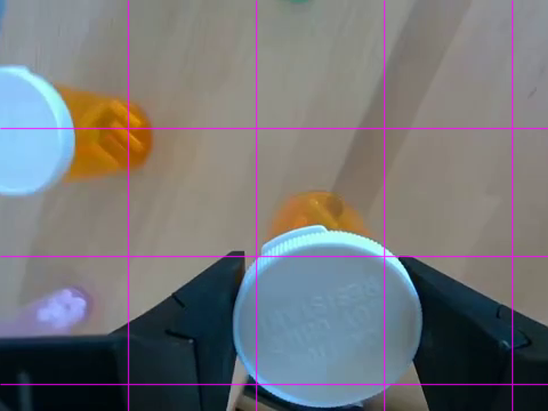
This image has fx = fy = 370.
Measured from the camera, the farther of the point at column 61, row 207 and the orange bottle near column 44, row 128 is the point at column 61, row 207.
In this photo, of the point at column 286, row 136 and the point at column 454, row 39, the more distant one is the point at column 454, row 39.
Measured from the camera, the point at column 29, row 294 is 235 millimetres away.
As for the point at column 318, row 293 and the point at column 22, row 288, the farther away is the point at column 22, row 288.
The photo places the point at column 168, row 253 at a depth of 210 millimetres.
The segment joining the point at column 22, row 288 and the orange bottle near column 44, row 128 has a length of 144 millimetres.
